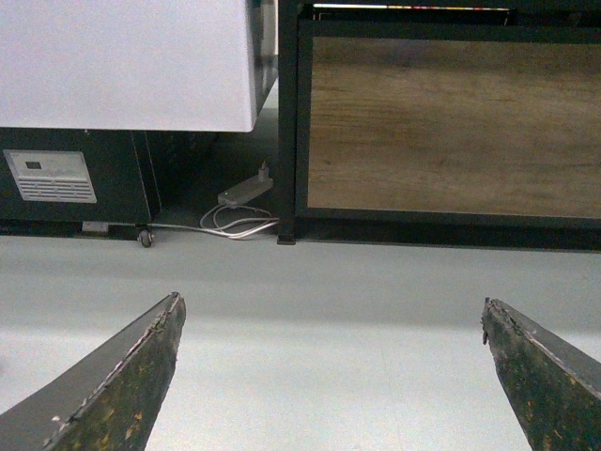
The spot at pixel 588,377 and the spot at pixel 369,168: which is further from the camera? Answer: The spot at pixel 369,168
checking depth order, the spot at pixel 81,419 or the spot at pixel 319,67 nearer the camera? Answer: The spot at pixel 81,419
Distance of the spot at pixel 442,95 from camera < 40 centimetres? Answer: No
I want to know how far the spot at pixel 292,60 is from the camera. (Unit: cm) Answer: Roughly 79.5 centimetres
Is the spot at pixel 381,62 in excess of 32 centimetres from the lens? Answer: Yes
